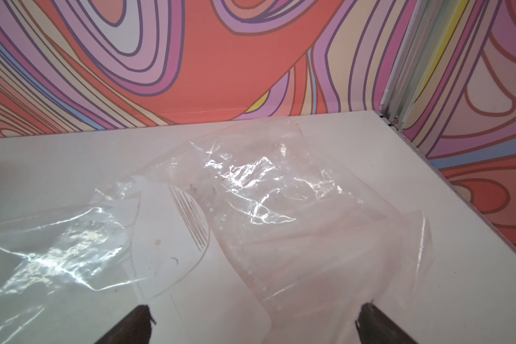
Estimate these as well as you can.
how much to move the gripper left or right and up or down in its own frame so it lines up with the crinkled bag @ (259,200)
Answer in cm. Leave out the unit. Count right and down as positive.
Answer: (0.8, 3.2)
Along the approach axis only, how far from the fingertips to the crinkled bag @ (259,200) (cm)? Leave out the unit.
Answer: 15.7
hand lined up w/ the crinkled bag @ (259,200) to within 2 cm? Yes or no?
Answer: no
